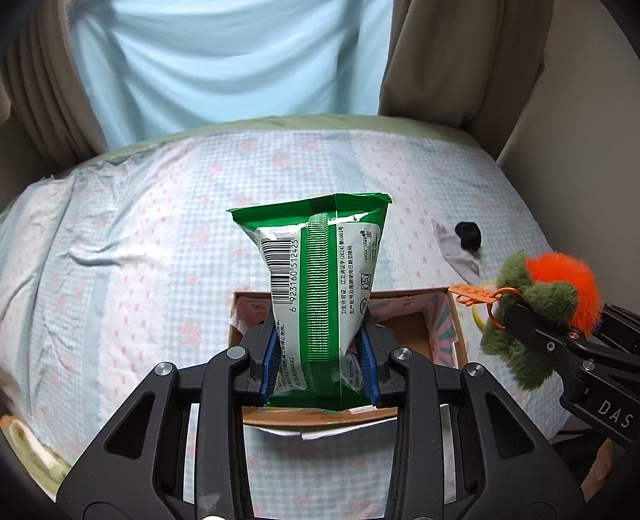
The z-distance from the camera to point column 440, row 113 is 730 millimetres.
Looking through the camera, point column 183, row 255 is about 442 millimetres away.
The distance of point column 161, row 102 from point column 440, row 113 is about 1101 millimetres.
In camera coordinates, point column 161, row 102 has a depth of 737 millimetres.
